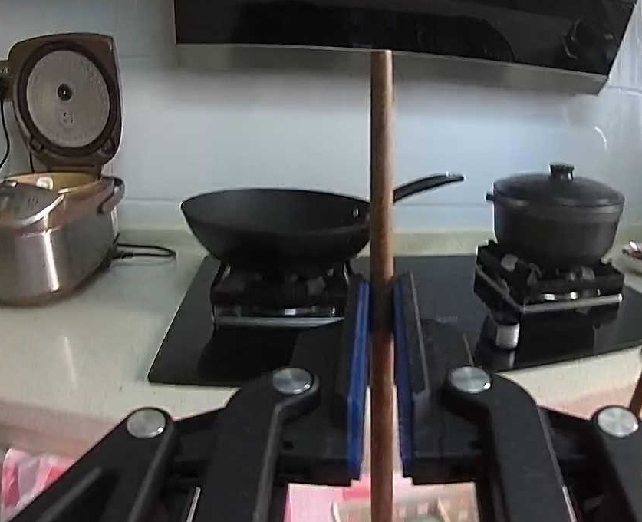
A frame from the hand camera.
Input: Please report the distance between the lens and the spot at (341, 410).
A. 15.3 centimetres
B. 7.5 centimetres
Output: B.
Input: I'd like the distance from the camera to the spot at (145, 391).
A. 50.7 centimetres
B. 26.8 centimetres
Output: A.
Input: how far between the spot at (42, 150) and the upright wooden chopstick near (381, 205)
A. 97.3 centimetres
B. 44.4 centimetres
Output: A.
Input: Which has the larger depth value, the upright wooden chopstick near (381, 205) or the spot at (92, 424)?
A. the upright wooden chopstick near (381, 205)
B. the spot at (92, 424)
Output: B.
